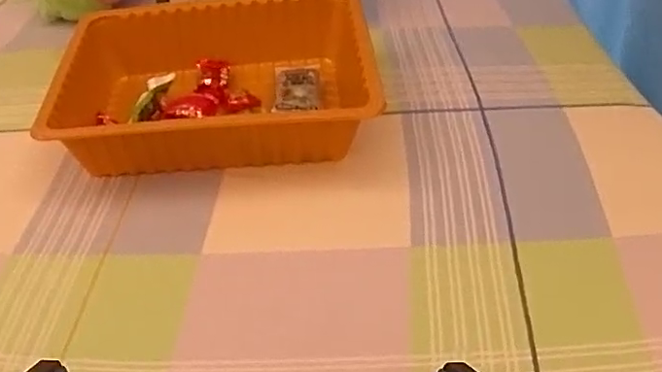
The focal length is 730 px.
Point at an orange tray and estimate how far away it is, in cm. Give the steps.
Position in the image: (216, 146)
Opposite edges: (44, 92), (376, 66)
Apparent size = √((376 − 44)² + (92 − 66)²) = 333 px
Physical size ≈ 27.6 cm
Depth = focal length × physical size ÷ apparent size = 730 × 27.6 ÷ 333 = 60.5 cm
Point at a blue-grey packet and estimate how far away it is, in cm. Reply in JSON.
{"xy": [298, 89], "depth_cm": 62.6}
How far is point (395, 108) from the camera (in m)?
0.639
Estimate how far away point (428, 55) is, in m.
0.711
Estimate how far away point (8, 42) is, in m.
0.845
